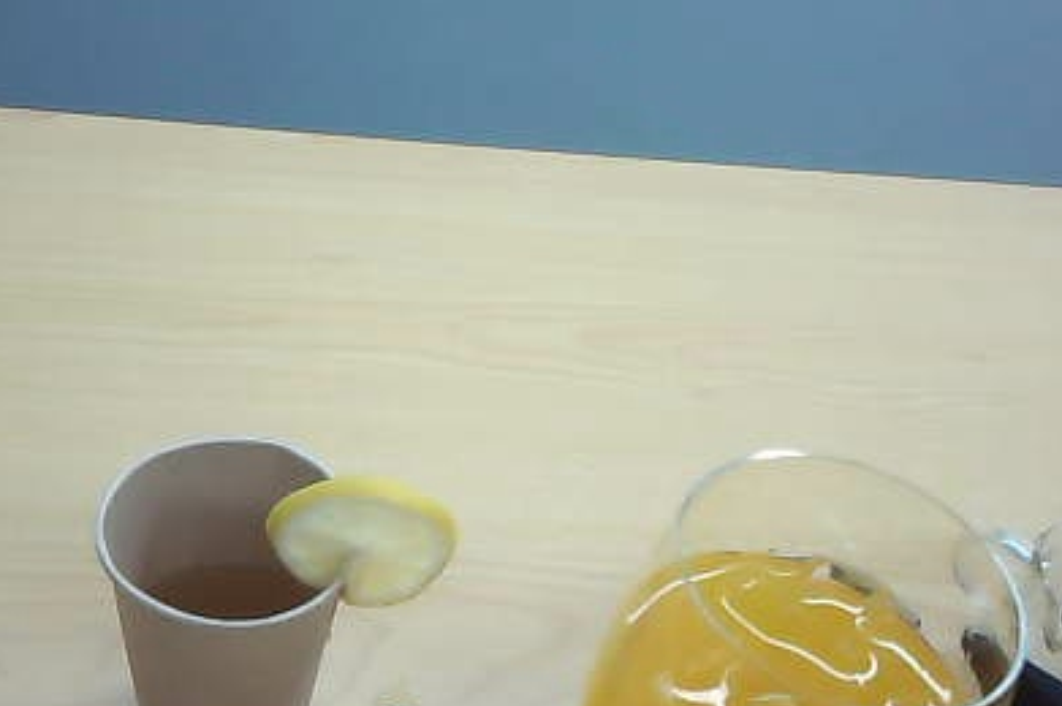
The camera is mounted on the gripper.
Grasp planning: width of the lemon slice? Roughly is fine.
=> 51 mm.
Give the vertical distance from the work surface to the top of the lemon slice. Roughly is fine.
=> 118 mm.
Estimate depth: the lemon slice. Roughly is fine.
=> 347 mm.
